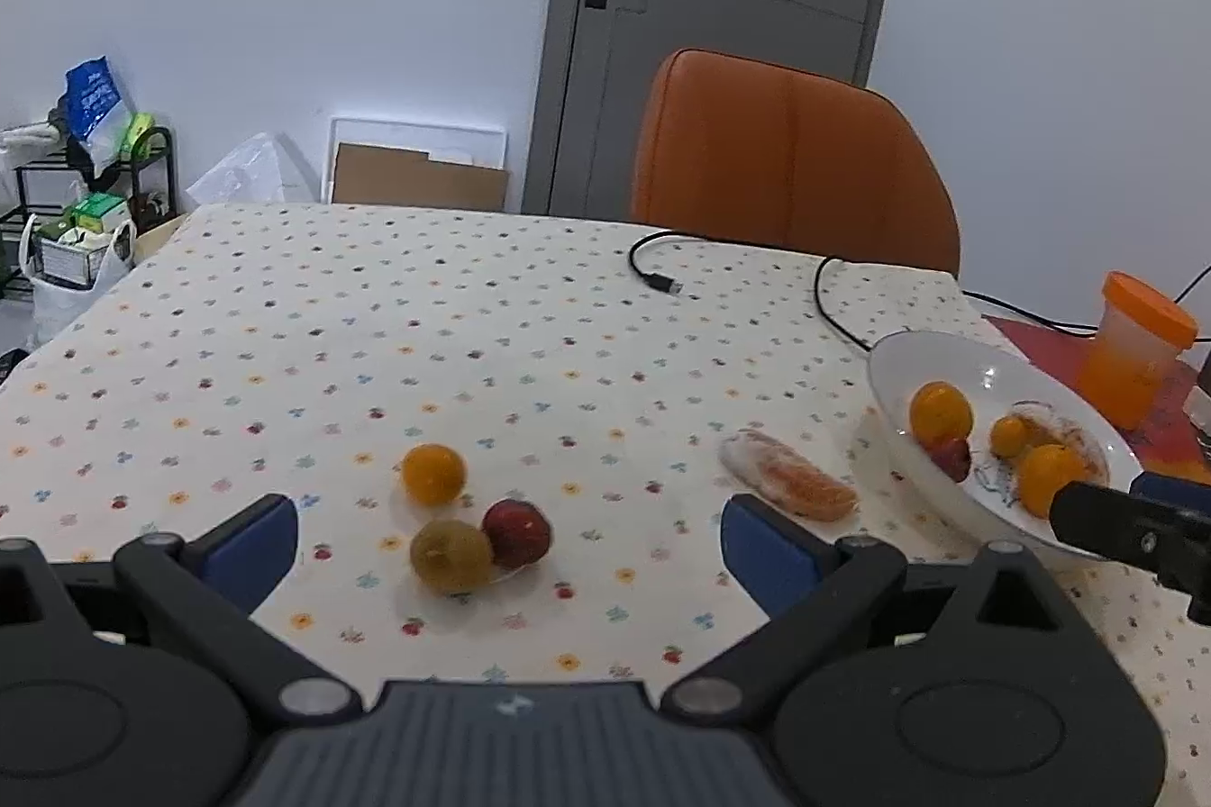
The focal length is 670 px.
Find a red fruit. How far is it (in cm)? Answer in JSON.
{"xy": [518, 531], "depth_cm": 22.9}
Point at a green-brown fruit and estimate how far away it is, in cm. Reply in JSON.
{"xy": [450, 557], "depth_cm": 21.4}
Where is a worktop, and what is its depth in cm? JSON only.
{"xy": [341, 318], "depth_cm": 37.7}
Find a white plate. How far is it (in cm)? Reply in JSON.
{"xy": [935, 363], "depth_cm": 36.3}
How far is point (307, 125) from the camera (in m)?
1.659
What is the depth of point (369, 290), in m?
0.411
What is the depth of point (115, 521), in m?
0.223
